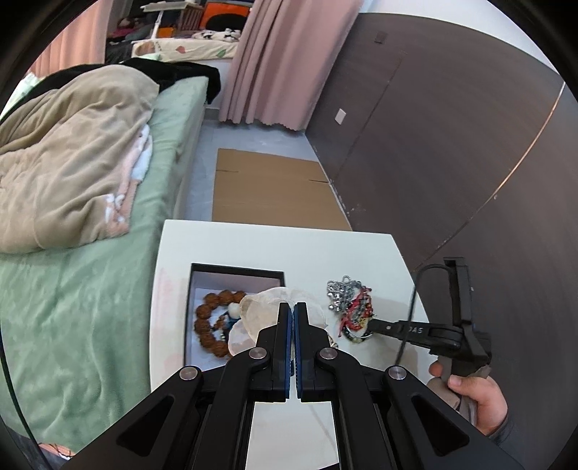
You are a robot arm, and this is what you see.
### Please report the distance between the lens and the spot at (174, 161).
44.5 centimeters or so.

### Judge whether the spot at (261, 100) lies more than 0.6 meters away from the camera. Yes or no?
Yes.

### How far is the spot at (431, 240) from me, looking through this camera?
Around 69.0 centimeters.

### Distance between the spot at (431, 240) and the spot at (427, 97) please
It comes to 59.2 centimeters.

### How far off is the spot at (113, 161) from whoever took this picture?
The camera is 30.0 centimeters from the spot at (113, 161).

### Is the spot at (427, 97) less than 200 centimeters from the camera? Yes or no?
Yes.

